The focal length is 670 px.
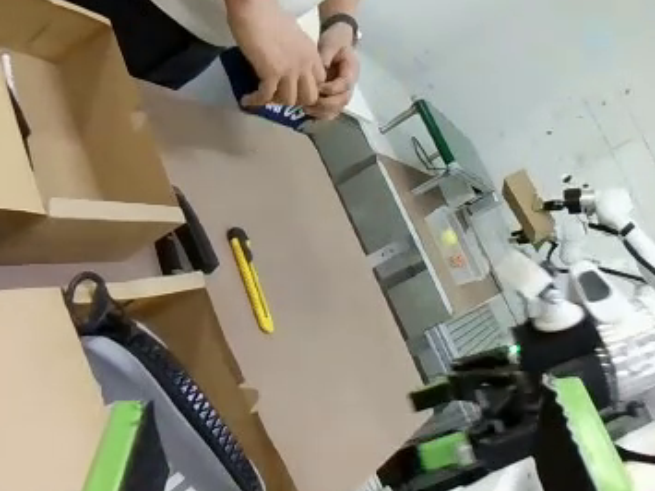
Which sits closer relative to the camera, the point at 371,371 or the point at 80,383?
the point at 80,383

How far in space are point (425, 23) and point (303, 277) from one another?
277.4 cm

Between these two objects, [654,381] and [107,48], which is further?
[107,48]

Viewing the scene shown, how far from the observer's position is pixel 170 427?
0.471 meters

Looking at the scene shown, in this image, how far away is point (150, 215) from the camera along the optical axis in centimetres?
56.5

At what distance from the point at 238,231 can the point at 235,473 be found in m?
0.444

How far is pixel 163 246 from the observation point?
71.3 centimetres

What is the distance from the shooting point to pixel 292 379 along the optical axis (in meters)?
0.839

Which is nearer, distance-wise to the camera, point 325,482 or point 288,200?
point 325,482

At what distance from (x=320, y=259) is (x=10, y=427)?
766 millimetres

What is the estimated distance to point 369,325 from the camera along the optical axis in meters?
1.151

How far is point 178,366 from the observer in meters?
0.484

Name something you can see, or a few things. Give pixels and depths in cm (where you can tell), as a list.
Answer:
- navy pouch [277, 111]
- knife [251, 281]: 84.7 cm

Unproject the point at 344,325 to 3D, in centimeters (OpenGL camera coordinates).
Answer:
(2.6, -12.7, -105.6)

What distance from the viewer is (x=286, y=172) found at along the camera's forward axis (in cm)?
114.0

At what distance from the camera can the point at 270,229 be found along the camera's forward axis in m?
0.982

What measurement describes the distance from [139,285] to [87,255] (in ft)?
0.320

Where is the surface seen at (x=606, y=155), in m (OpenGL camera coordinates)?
(1.441, 0.457, -3.239)
